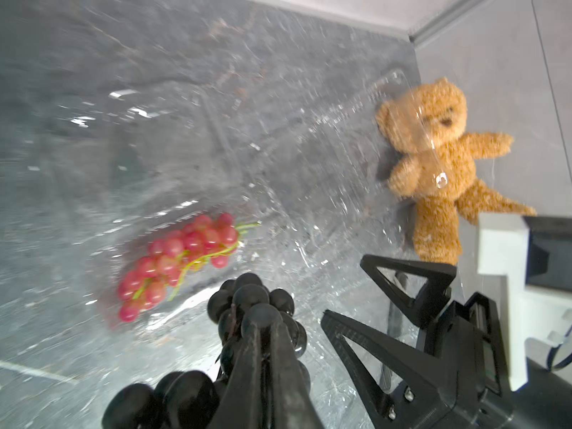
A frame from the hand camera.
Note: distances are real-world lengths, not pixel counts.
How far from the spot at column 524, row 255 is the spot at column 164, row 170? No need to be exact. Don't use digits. Thirty centimetres.
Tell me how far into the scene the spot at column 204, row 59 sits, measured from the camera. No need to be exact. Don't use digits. Thirty centimetres.
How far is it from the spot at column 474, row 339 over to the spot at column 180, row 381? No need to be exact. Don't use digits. Seventeen centimetres.
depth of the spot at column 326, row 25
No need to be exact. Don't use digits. Forty-three centimetres.
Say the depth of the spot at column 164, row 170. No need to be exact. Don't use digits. Twenty-seven centimetres.
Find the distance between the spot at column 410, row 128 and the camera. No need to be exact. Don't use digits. Forty-four centimetres.
